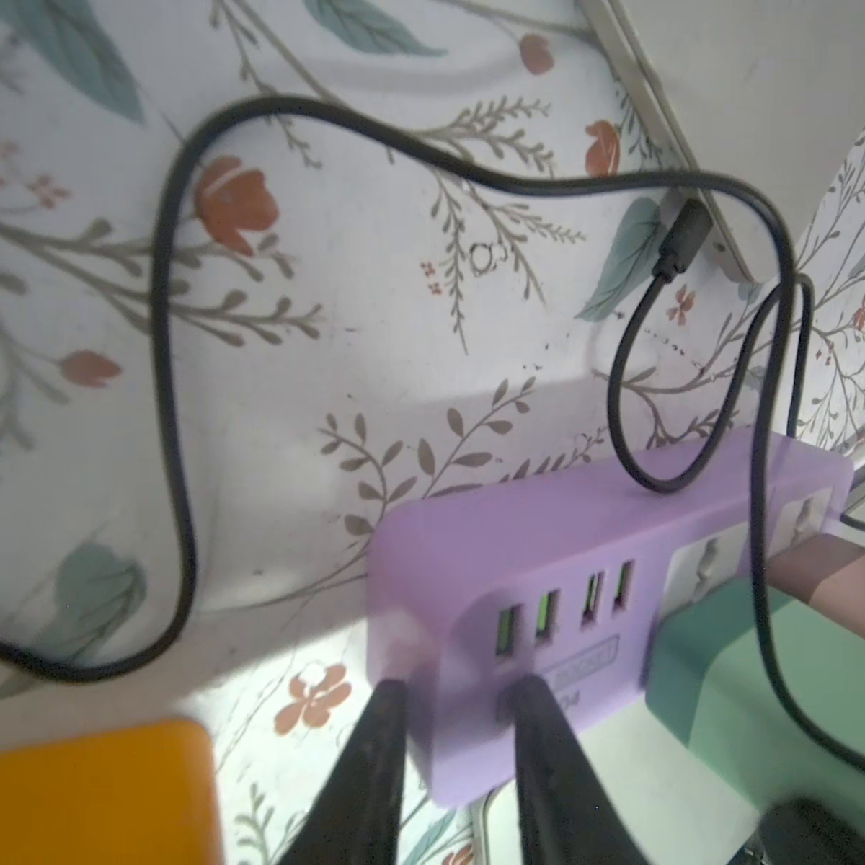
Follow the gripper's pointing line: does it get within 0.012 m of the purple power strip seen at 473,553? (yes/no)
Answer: No
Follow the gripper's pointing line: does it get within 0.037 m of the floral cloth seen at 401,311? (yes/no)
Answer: No
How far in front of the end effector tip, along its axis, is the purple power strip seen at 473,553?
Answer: 0.8 cm forward.
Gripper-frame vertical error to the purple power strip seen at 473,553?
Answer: 2.8 cm up.
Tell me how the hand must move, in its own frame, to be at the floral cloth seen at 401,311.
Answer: 1.3 cm left; 6.6 cm up; 2.7 cm forward.
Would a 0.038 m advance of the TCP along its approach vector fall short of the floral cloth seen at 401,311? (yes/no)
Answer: No
